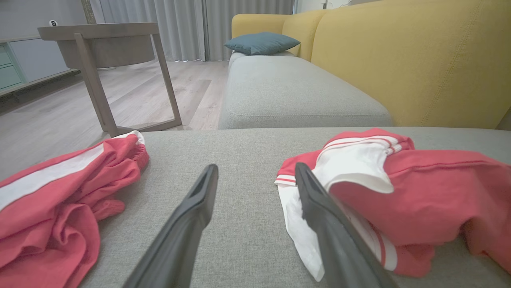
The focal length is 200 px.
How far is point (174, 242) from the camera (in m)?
0.062
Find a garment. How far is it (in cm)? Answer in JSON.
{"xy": [417, 195], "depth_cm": 13.3}
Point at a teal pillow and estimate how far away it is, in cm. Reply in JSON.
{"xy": [265, 43], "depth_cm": 152.9}
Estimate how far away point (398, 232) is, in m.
0.142
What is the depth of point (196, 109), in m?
1.513
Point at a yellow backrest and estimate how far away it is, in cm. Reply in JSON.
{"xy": [419, 52], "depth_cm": 56.4}
